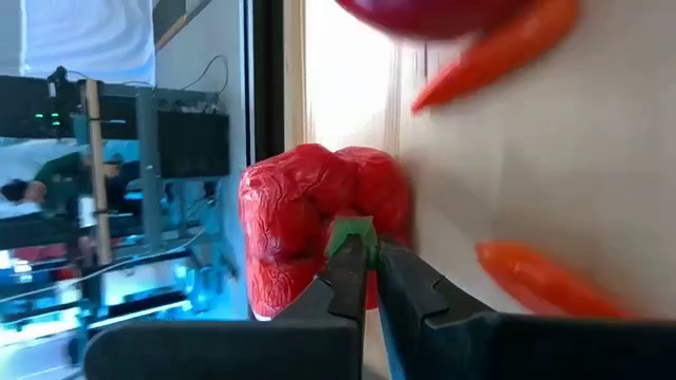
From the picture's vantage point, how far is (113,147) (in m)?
2.162

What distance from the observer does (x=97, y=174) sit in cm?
212.4

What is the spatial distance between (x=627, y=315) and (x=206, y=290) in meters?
3.236

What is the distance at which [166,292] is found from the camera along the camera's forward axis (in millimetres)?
2817

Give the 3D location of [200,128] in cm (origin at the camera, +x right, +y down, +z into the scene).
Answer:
(-99.4, -46.1, 242.3)

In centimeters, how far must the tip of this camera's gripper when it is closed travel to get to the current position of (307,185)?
3.1

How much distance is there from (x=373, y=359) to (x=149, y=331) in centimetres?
15.1

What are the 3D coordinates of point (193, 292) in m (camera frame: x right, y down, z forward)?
(-1.256, 0.857, 2.924)

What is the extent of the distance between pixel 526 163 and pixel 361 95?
82mm

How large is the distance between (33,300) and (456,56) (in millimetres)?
3142

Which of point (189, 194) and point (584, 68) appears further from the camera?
point (189, 194)

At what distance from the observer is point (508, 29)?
0.094 meters

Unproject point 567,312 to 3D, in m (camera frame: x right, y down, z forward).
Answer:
(0.061, 0.032, 0.091)

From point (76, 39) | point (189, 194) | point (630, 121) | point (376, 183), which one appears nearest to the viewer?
point (630, 121)

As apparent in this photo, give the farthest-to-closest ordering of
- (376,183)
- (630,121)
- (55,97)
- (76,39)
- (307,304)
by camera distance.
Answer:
(76,39) → (55,97) → (376,183) → (630,121) → (307,304)

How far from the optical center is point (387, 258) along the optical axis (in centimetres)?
8.6

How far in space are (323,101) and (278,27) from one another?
62 mm

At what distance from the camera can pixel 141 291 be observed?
271.8cm

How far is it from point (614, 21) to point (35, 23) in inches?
155.15

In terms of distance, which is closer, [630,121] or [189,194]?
[630,121]

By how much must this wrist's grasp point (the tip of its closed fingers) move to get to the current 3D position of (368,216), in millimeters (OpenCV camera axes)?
(-1, -11, 4)

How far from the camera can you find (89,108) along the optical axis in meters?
2.039

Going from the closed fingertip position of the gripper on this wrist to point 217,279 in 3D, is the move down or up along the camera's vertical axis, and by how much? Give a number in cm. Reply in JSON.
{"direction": "down", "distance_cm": 72.3}

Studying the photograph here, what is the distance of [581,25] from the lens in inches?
3.55

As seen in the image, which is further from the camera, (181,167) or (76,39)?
(76,39)

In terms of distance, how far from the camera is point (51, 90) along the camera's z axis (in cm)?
214.0

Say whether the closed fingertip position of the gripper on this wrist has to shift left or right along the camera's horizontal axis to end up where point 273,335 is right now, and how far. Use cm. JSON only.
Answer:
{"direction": "left", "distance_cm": 1.7}
